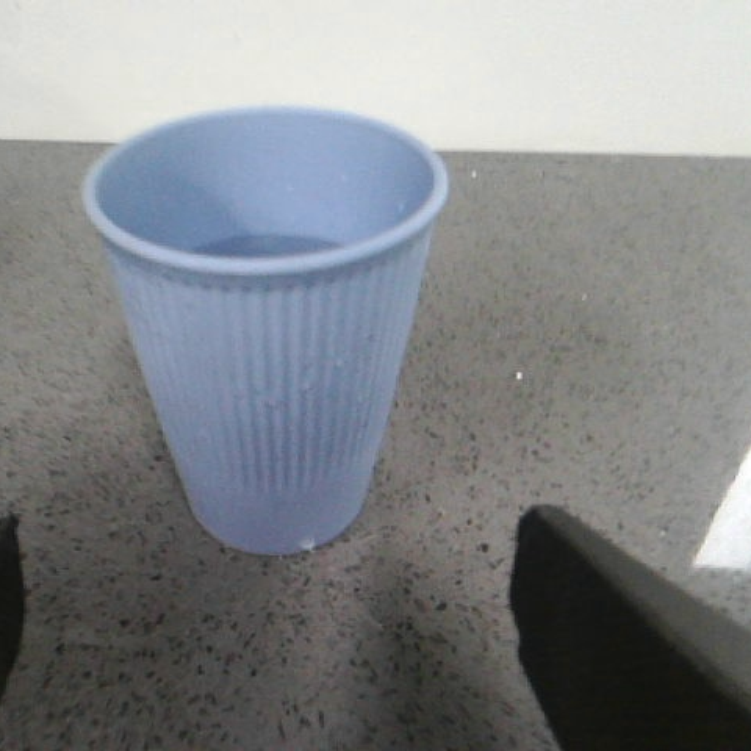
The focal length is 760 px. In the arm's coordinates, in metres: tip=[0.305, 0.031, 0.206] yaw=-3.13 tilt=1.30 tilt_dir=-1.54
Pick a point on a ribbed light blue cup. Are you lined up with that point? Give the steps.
Ribbed light blue cup: at (266, 230)
Spot straight below the gripper: below the image
Gap right in the image ≈ -0.002 m
Gap up in the image ≈ 0.115 m
Image right, in the arm's axes = (cos(yaw), sin(yaw)) = (cos(-3.13), sin(-3.13)) = (-1.000, -0.012)
Image up, in the arm's axes = (-sin(yaw), cos(yaw)) = (0.012, -1.000)
Move = gap right × image right + gap up × image up = -0.002 × (-1.000, -0.012) + 0.115 × (0.012, -1.000) = (0.003, -0.115) m
Target = tip + move = (0.305, 0.031) + (0.003, -0.115) = (0.308, -0.084) m
Distance to move = √(0.003² + (-0.115)²) = 0.115 m
Lined up (within 0.02 m)? 0.115 ≥ 0.02, so no
